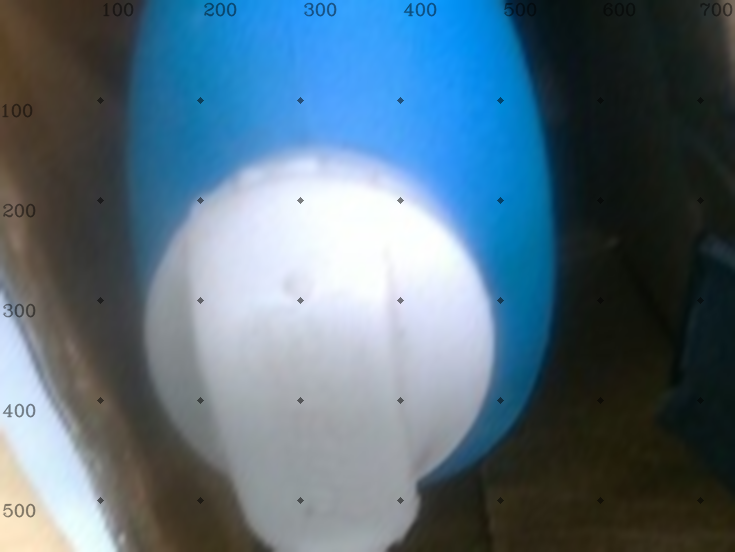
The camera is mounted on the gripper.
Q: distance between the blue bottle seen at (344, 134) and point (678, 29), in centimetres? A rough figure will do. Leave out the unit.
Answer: 5
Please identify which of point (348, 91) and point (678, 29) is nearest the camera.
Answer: point (348, 91)
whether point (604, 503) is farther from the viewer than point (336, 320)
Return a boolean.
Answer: True
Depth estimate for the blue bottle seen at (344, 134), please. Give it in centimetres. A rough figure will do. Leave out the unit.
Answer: 9
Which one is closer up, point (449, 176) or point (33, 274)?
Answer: point (449, 176)
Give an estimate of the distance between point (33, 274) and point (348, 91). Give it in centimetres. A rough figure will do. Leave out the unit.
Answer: 5
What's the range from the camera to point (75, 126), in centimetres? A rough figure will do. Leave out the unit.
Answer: 14
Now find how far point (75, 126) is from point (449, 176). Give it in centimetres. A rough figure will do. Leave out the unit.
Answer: 7
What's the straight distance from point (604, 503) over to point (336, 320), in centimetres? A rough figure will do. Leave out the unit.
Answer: 10
